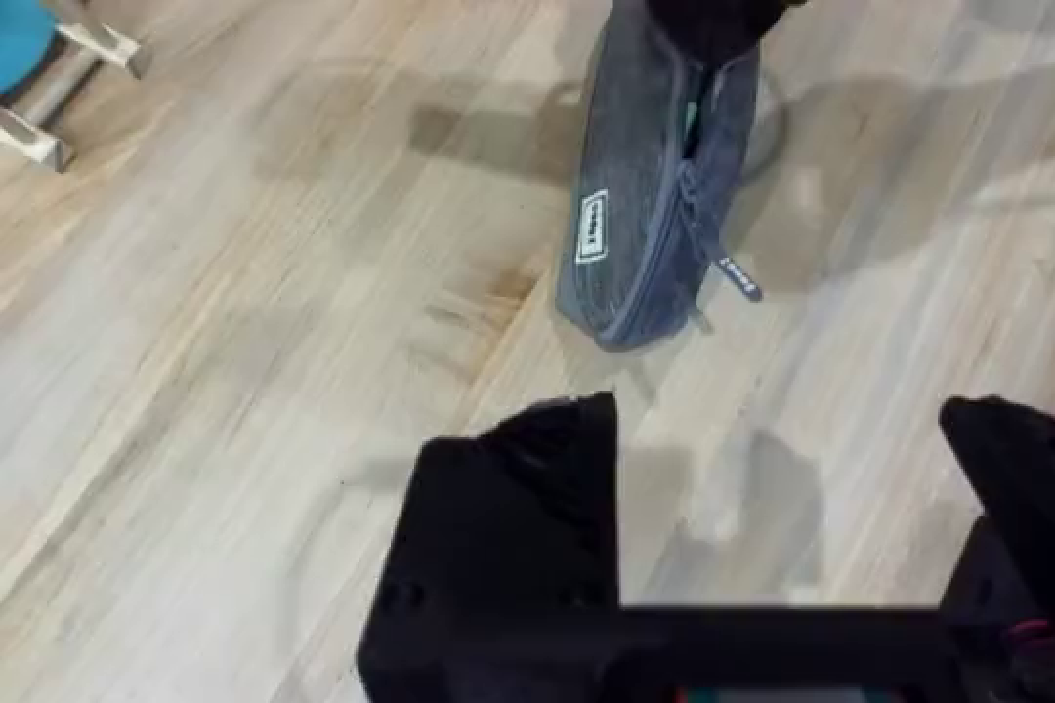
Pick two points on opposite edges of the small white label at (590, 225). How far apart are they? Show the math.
Real size ≈ 3.4 cm
Edges: (590, 196), (590, 262)
Size in pixels = 262 - 196 = 66 px
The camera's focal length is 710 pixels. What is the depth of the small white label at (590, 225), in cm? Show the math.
Distance from the camera = focal length * real size / size in pixels = 710 * 3.4 / 66 = 36.6 cm
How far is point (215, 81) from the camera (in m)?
0.409
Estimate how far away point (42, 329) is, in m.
0.374
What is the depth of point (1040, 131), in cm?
46.4
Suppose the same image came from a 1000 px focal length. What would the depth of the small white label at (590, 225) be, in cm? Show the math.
Distance from the camera = focal length * real size / size in pixels = 1000 * 3.4 / 66 = 51.5 cm
